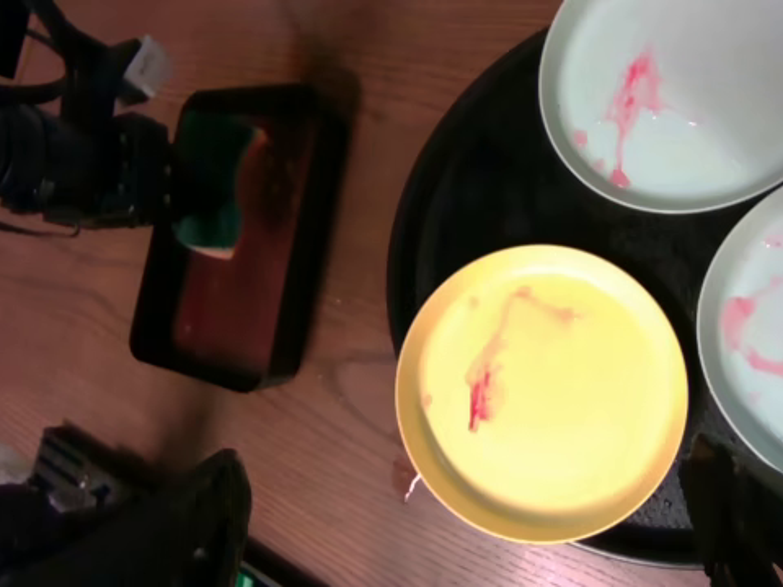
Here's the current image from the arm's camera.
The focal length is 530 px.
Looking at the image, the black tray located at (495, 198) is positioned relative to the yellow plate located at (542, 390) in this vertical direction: up.
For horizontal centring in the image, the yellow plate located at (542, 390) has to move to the left.
